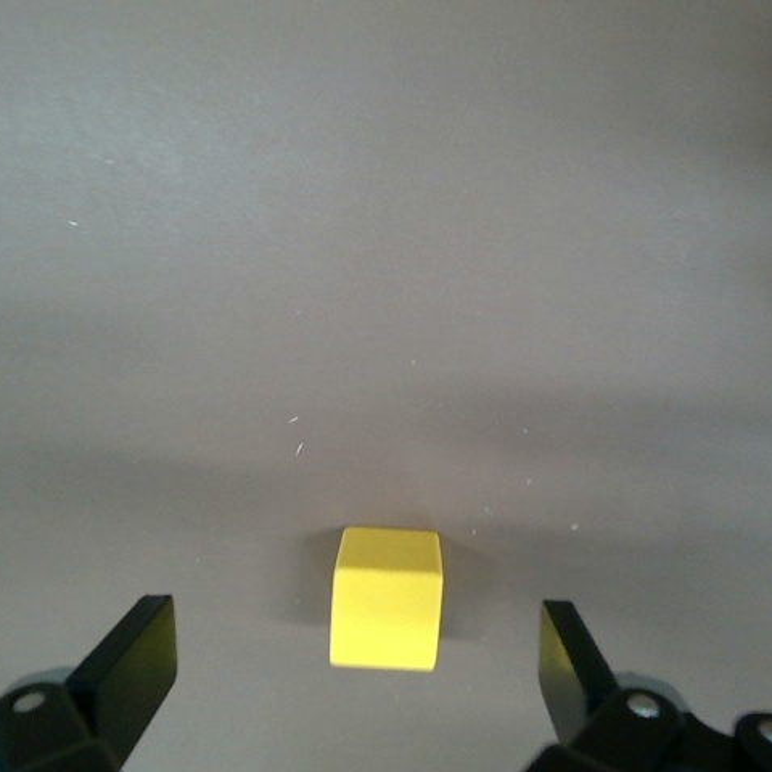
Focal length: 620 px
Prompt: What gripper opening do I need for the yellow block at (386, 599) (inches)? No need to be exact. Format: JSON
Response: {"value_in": 2}

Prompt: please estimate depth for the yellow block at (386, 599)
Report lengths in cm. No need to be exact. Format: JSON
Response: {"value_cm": 28}

